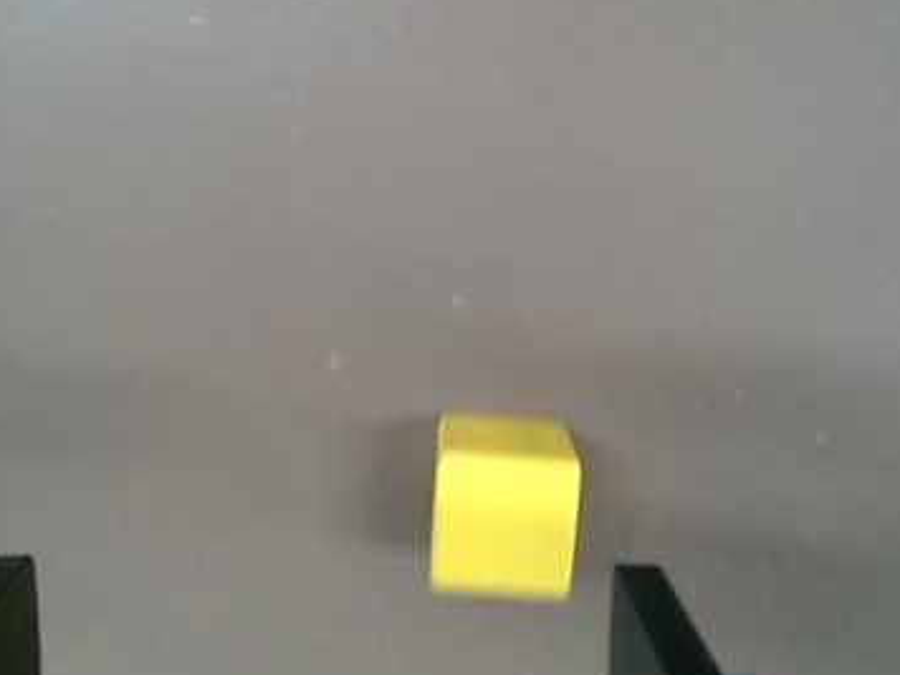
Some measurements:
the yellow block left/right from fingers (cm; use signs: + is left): -5.0
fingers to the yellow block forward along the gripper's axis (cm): 16.7
